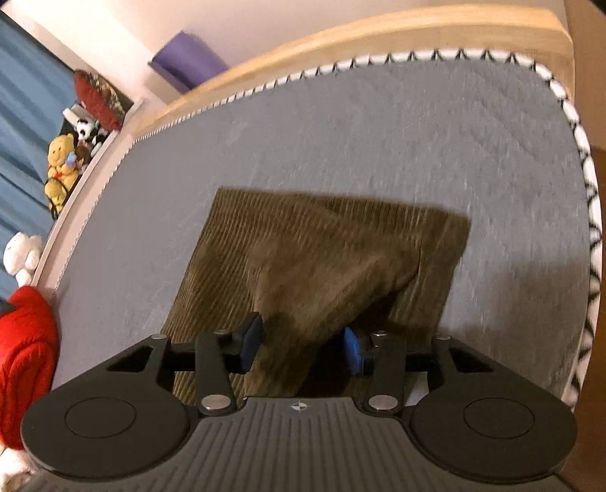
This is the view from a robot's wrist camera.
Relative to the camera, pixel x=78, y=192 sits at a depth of 96 centimetres.
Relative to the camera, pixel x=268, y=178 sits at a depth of 31 centimetres.
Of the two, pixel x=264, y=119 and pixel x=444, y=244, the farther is pixel x=264, y=119.
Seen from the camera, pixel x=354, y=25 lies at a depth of 32 centimetres.
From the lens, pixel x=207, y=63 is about 87 centimetres away.
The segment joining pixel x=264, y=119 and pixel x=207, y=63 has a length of 79 centimetres.
